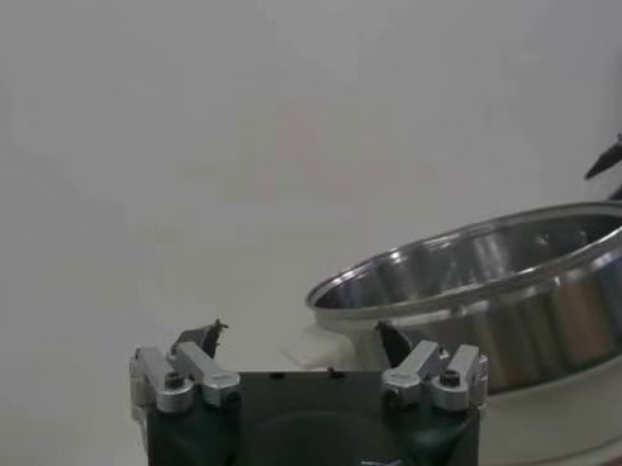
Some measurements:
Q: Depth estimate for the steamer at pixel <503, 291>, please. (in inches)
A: 10.9 in
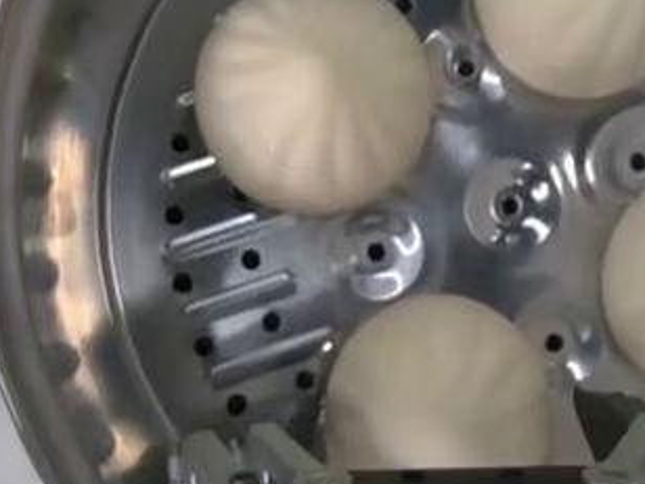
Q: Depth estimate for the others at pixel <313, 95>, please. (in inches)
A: 7.8 in
